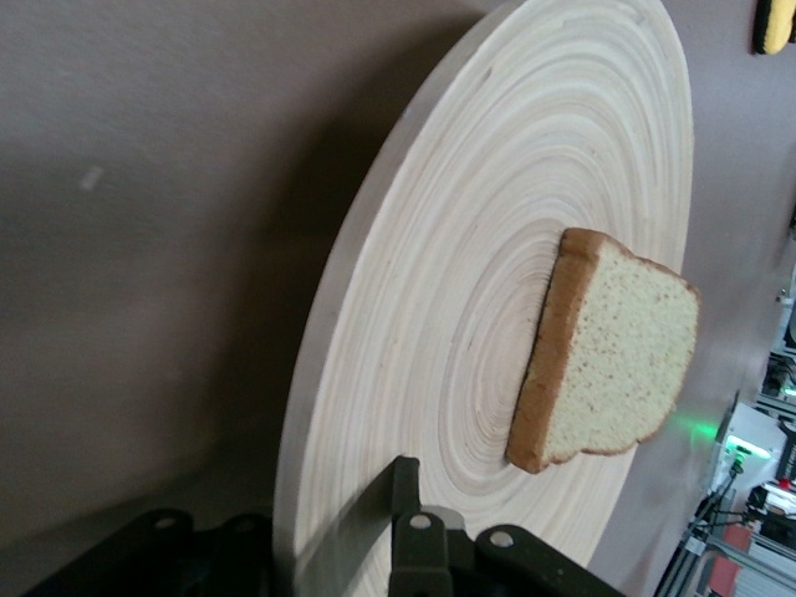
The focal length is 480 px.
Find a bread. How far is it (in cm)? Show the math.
Location: (615, 342)
Opposite edges: (585, 451), (637, 258)
Size in pixels = √((637 - 585)² + (451 - 258)²) = 200 px
Actual size ≈ 9.5 cm
Depth = focal length · actual size / size in pixels = 480 · 9.5 / 200 = 22.8 cm
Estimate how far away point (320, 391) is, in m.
0.095
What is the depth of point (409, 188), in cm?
10.6
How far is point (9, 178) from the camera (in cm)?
8.5
